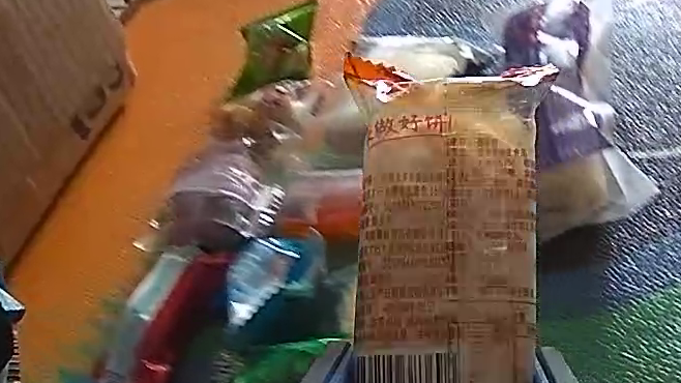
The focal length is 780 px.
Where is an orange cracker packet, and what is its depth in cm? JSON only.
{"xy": [446, 239], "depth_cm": 13.7}
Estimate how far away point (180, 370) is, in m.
0.260
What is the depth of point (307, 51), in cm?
36.8
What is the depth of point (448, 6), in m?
0.404
